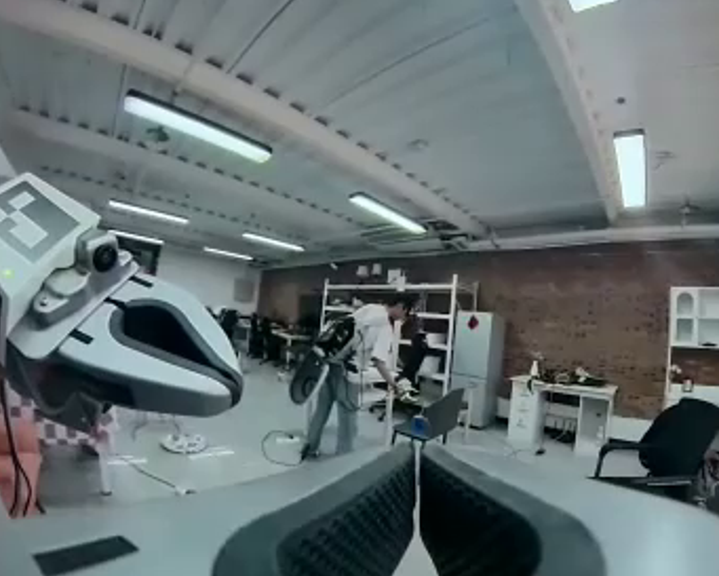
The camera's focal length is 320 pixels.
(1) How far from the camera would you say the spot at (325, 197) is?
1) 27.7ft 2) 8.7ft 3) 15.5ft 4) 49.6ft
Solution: 3)
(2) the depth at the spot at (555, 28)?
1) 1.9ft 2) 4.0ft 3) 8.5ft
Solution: 2)
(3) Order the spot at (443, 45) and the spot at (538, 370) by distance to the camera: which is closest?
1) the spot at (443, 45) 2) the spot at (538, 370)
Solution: 1)
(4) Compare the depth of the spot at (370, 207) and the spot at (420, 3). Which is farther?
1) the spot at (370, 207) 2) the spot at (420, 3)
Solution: 1)
